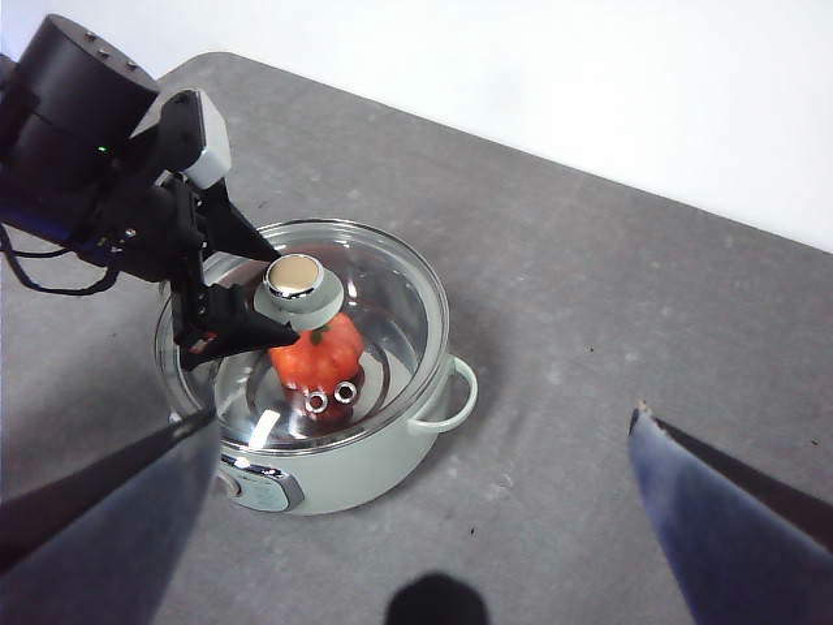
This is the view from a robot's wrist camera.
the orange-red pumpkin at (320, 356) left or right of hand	Left.
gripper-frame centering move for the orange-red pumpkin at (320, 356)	91 millimetres to the left, 148 millimetres down.
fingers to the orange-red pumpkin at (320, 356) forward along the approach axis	344 millimetres.
